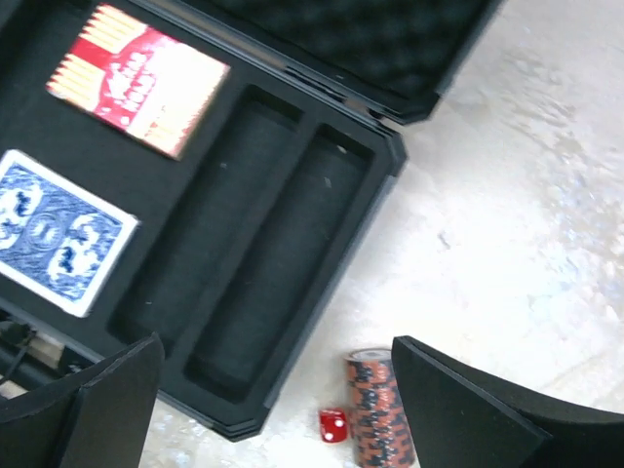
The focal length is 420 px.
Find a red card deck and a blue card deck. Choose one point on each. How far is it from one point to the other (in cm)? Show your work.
Red card deck: pixel (137, 78), depth ~ 25.4 cm
Blue card deck: pixel (43, 231), depth ~ 24.5 cm
Gap across the image ~ 10.6 cm
Depth gap = 25.4 - 24.5 = 0.9 cm
Straight-line distance = sqrt(gap across the image**2 + depth gap**2) = sqrt(10.6**2 + 0.9**2) = 10.6 cm
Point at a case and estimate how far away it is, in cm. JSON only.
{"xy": [254, 210], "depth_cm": 25.4}
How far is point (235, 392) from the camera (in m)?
0.26
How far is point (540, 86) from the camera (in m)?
0.32
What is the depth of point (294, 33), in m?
0.27
